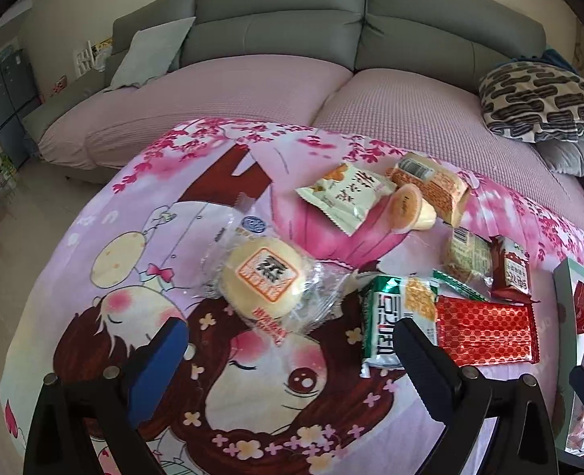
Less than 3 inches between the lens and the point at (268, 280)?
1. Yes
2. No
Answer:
2.
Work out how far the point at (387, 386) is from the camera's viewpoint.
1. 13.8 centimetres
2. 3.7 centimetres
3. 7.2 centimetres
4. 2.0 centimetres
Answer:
1.
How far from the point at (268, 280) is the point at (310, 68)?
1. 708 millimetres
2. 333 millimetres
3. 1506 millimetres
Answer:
1.
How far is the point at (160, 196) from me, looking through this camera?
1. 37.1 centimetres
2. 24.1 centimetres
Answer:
2.
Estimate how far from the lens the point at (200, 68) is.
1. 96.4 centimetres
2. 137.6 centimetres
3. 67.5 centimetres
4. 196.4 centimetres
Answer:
3.
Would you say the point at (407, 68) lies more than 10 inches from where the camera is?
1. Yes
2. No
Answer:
1.
